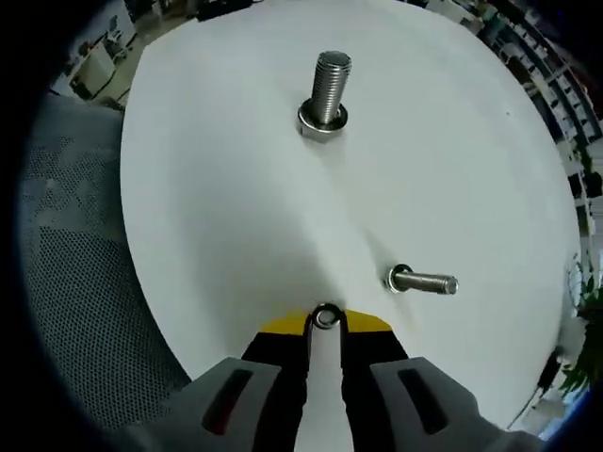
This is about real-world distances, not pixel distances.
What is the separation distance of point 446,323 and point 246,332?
0.159m

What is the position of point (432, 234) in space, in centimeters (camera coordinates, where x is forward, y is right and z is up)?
(14.1, 9.3, -0.7)

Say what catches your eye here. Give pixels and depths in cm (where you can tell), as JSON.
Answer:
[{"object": "white round table", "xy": [226, 188], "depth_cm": 12.8}, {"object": "large threaded stud", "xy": [328, 89], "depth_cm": 9.7}, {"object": "small steel washer", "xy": [326, 316], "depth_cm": 12.0}, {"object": "smaller bolt", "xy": [426, 282], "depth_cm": 9.0}, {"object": "chair", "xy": [66, 245]}]

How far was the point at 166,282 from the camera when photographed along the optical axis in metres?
0.111

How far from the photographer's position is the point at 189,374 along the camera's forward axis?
0.098 m

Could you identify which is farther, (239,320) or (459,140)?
(459,140)

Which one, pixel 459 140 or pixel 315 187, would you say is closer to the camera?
pixel 315 187

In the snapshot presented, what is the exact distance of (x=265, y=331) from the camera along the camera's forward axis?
7.9 cm

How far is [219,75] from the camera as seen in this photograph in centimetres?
14.5

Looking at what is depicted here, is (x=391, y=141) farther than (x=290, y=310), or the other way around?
(x=391, y=141)

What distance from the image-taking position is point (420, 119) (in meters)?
0.162

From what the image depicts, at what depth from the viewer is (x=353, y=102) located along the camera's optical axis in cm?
15.4

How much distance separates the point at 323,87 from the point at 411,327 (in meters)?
0.174

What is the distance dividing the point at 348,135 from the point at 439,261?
0.412 feet

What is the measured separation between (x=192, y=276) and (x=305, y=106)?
0.470 ft

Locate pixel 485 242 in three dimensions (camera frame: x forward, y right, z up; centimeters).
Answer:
(14.9, 17.2, -1.7)

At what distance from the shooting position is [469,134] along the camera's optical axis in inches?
6.81

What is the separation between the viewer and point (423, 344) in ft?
0.408
